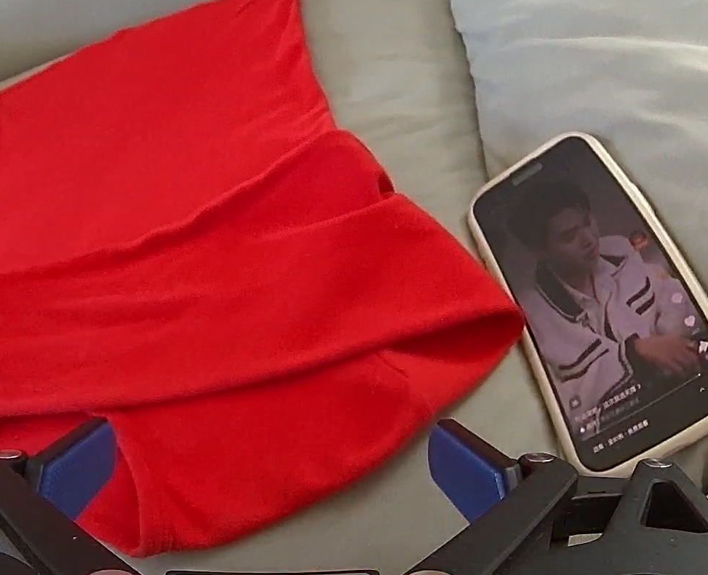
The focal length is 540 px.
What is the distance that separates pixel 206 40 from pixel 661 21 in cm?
38.4

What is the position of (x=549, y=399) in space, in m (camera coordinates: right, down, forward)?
(0.084, 0.046, 0.217)

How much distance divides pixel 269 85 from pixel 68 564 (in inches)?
15.14

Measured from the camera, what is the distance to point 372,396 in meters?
0.20

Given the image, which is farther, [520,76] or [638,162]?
[520,76]

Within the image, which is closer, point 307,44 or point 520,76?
point 520,76

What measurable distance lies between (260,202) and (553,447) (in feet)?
0.62

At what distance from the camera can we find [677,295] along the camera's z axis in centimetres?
19.9

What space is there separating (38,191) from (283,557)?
34.8cm

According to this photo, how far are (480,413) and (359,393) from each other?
52 millimetres

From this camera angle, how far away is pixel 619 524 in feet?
0.23

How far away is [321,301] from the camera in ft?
0.77

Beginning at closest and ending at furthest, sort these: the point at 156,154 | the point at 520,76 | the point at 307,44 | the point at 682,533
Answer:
the point at 682,533, the point at 520,76, the point at 156,154, the point at 307,44

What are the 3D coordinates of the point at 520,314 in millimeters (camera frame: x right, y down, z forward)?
(74, 11, 232)

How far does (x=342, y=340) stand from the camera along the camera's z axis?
0.22 m

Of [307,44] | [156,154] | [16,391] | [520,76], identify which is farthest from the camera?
[307,44]

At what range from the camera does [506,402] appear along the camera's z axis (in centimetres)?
21.9

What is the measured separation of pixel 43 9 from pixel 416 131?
1.770 ft

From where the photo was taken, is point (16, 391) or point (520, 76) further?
point (520, 76)

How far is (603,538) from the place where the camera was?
0.07m

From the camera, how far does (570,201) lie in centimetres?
24.8

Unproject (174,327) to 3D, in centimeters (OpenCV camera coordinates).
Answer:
(-8.3, 1.8, 24.2)

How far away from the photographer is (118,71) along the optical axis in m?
0.46
